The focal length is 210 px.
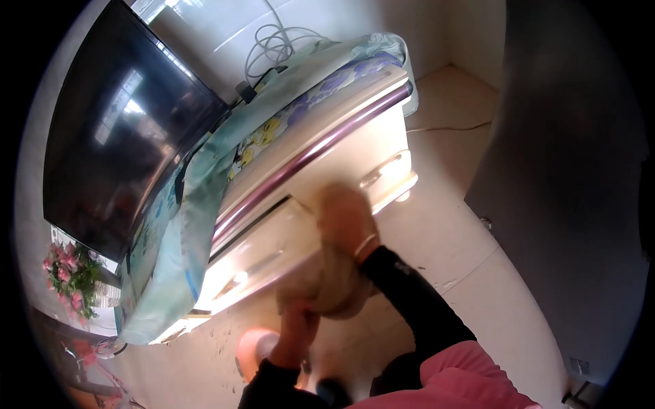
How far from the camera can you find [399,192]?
1.911 feet

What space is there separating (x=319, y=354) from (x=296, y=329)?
426 mm

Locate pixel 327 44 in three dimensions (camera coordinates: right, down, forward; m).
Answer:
(-0.022, -0.398, 0.392)

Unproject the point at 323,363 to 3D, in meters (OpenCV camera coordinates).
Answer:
(-0.046, 0.515, 0.555)

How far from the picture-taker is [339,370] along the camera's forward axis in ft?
1.752

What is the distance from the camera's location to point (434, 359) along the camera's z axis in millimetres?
191

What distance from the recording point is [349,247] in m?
0.361

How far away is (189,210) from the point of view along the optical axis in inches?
12.30

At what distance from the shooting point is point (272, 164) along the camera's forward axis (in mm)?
311

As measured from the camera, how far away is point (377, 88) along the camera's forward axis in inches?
11.44

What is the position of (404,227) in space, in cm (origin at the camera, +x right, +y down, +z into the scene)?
(21.5, 6.1, 64.5)

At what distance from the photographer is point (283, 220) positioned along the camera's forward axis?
48.8 cm

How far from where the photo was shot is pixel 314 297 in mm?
302
